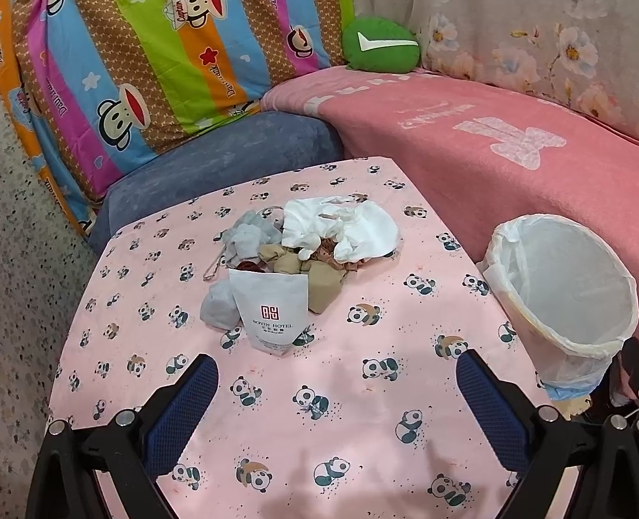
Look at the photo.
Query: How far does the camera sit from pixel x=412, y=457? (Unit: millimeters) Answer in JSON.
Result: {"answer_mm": 197}
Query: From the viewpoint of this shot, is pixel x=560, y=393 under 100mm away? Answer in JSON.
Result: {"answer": false}
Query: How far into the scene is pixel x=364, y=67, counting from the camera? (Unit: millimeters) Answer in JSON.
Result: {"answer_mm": 1088}
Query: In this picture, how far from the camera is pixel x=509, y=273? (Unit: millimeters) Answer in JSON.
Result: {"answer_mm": 399}
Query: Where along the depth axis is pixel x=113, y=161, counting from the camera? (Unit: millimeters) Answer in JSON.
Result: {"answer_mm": 773}
